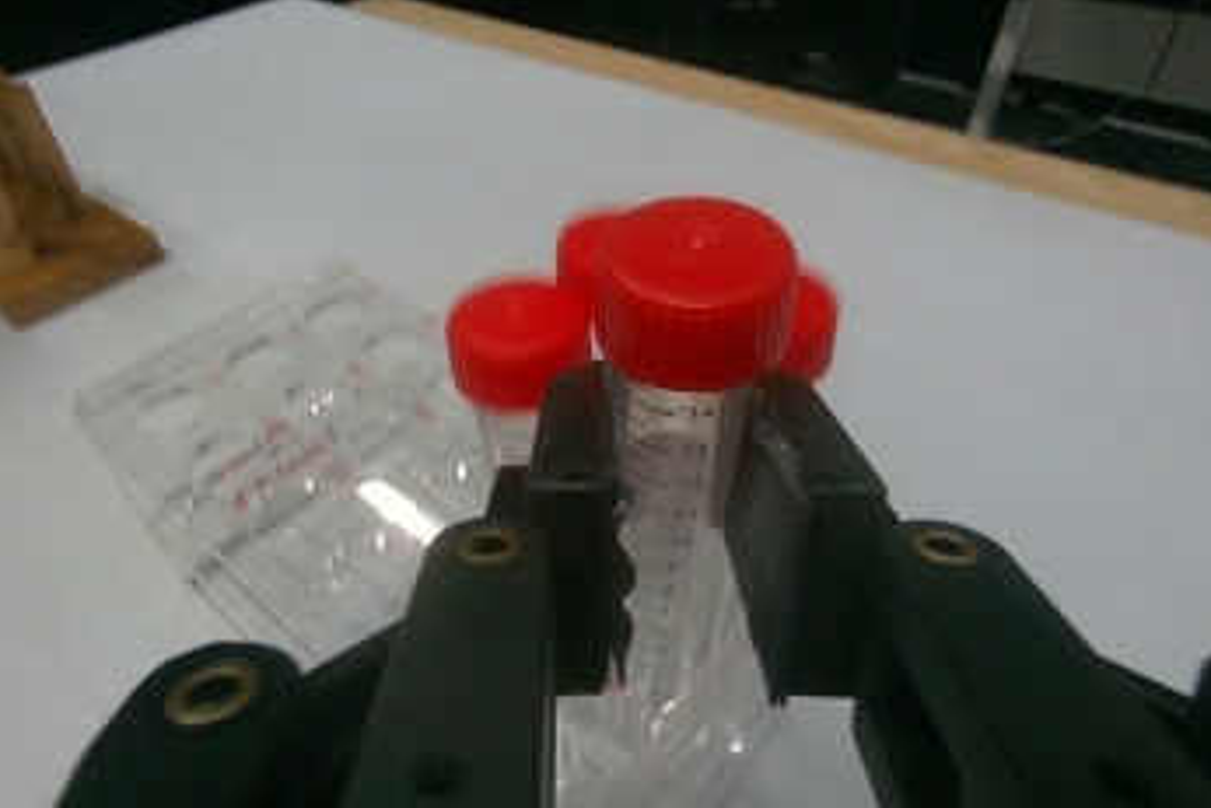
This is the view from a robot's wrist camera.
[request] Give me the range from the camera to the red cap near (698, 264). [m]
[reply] 0.076 meters
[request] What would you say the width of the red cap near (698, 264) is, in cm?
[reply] 1.9 centimeters
